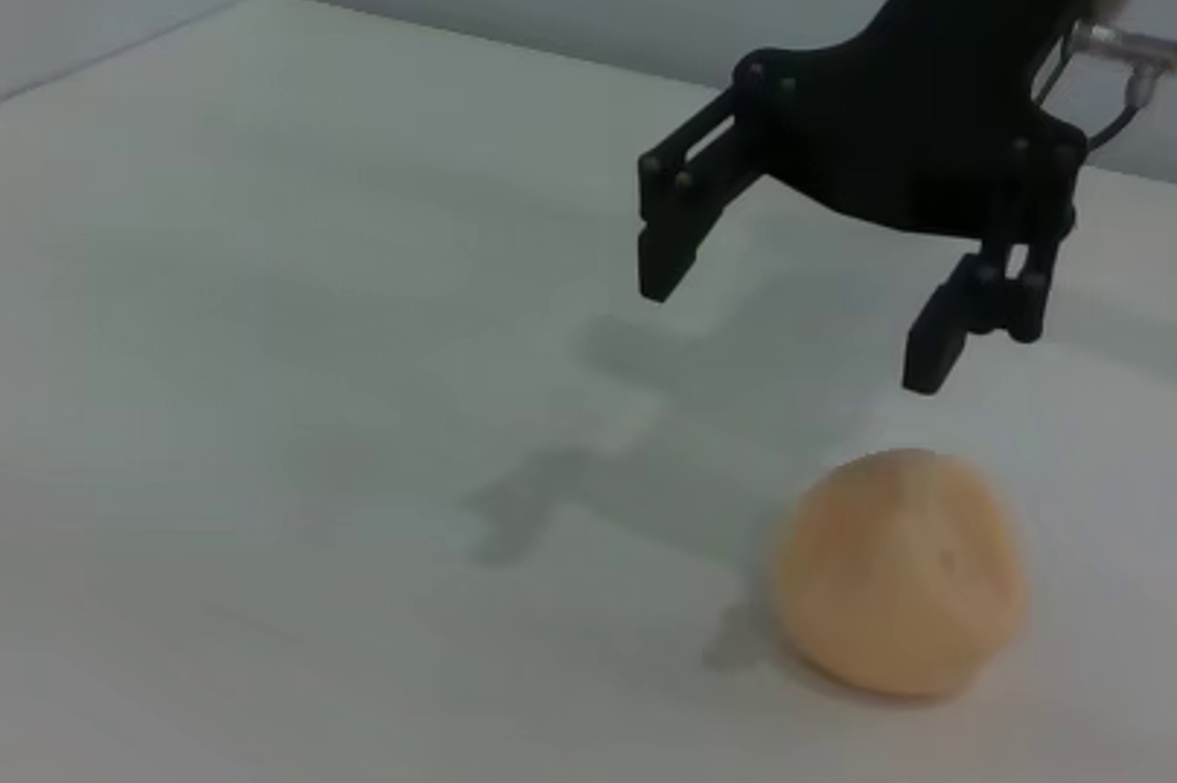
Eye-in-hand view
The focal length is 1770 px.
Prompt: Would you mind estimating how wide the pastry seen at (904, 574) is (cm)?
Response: About 6.2 centimeters

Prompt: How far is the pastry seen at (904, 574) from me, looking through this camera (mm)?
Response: About 434 millimeters

